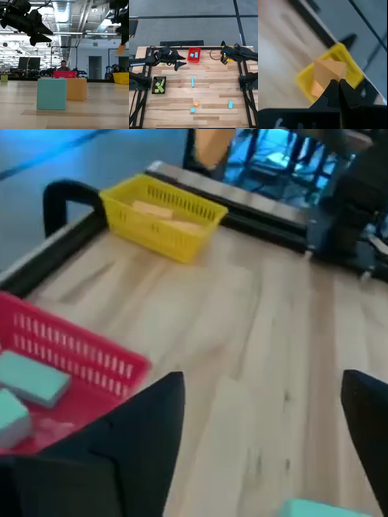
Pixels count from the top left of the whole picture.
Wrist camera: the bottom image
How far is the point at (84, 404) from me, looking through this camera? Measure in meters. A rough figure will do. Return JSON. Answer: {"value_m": 0.31}
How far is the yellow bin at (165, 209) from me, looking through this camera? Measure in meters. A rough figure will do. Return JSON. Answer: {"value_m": 0.55}
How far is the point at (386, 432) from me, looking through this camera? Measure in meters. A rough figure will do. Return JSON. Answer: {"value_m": 0.08}
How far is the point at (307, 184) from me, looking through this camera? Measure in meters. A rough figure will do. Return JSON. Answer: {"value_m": 2.64}
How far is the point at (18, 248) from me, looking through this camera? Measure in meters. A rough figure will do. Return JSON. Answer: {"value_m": 1.77}
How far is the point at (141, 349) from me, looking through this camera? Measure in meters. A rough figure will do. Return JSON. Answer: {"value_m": 0.37}
